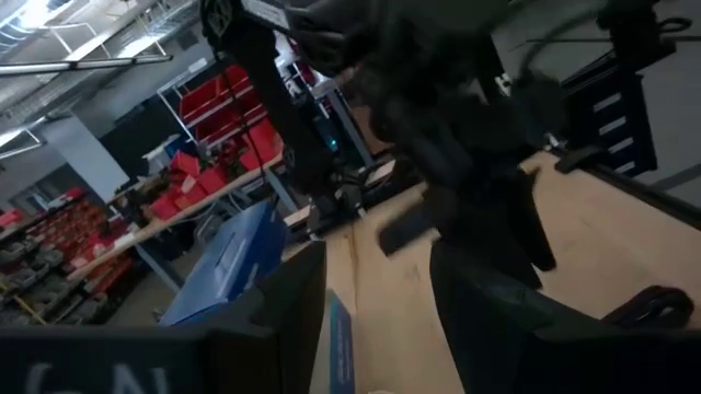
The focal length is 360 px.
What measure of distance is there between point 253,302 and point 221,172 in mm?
2322

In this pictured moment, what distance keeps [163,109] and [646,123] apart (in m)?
4.954

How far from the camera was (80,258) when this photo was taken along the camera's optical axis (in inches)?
100.44

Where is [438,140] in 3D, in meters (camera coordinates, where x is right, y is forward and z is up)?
(0.056, 0.233, 0.039)

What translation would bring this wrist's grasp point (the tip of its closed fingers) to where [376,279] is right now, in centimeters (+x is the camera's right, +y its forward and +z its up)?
(2.2, 38.4, -9.1)

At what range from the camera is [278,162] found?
84.97 inches

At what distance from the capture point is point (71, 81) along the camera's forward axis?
14.077 ft

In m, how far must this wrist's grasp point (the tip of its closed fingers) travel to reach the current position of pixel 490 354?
0.043

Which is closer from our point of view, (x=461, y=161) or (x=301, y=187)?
(x=461, y=161)

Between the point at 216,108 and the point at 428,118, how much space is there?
449.8 cm

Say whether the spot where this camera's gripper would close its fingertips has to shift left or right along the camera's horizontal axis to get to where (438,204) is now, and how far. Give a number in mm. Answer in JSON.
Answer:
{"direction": "right", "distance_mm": 44}

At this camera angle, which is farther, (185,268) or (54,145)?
(54,145)

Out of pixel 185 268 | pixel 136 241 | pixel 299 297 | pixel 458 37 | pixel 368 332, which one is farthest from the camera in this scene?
pixel 185 268

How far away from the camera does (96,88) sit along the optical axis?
14.298 ft

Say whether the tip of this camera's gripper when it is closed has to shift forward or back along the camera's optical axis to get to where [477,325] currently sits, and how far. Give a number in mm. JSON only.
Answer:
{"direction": "back", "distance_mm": 32}

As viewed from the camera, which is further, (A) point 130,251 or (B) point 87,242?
(A) point 130,251

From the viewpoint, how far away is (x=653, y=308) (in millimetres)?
256

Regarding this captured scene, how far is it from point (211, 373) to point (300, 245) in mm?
694

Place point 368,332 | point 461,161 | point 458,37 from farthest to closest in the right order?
1. point 368,332
2. point 461,161
3. point 458,37

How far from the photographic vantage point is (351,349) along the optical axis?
39.7 cm

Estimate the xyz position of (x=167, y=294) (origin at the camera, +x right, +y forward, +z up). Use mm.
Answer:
(-1897, 3591, -962)

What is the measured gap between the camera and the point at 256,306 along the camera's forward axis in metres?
0.066

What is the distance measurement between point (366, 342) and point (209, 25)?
442mm

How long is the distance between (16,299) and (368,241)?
167.71 inches

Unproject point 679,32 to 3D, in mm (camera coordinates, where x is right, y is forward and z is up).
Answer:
(550, 593, 284)

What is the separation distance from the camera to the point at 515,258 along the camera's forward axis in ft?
0.819

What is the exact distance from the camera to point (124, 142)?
4.532 m
